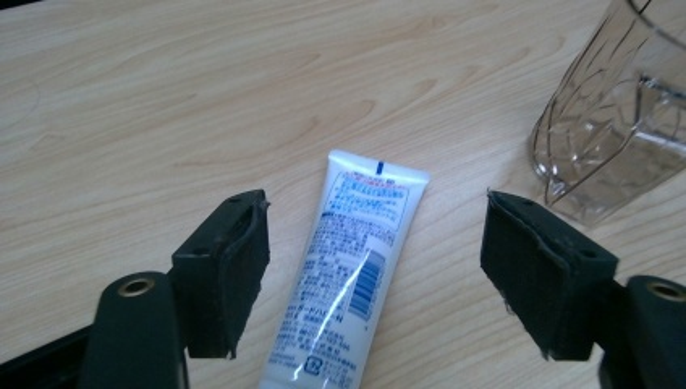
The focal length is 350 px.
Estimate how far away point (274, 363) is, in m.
0.138
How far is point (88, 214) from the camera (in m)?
0.211
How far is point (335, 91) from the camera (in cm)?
25.5
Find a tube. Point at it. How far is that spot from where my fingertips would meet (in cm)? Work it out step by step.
Where the fingertips would meet: pixel (373, 218), depth ≈ 11.4 cm
Tube: pixel (351, 269), depth ≈ 15.8 cm
Forward = object depth - fingertip depth = 15.8 - 11.4 = 4.4 cm
Right of the fingertips ≈ -0.6 cm
Down from the fingertips ≈ 2.6 cm
Total distance = sqrt(forward^2 + right^2 + down^2) = sqrt(4.4^2 + (-0.6)^2 + 2.6^2) = 5.1 cm
